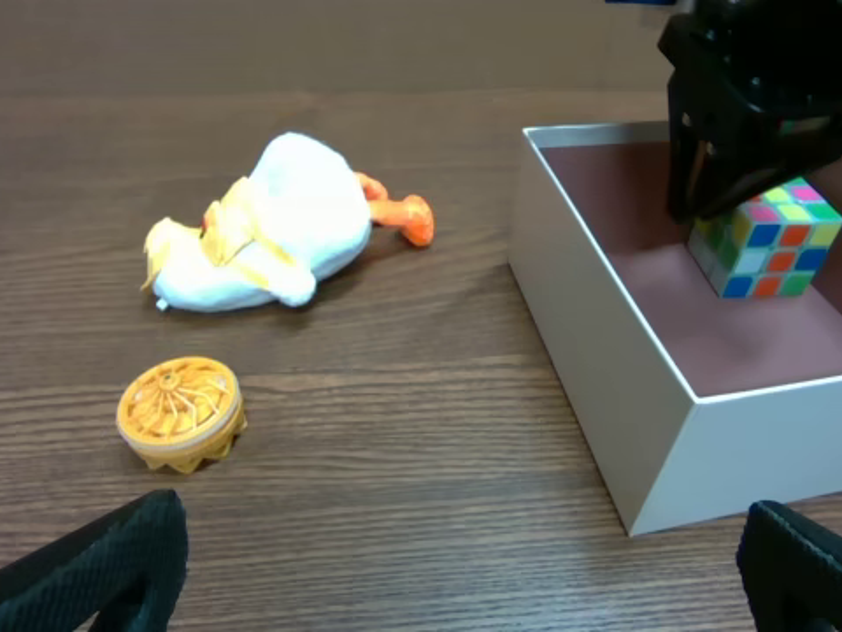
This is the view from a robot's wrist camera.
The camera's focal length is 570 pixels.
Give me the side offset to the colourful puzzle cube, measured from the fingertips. 6.6 in to the right.
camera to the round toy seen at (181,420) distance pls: 9.6 in.
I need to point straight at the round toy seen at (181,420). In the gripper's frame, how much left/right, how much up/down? 4.8 in to the left / 2.9 in down.
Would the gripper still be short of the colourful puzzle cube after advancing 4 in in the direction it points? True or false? True.
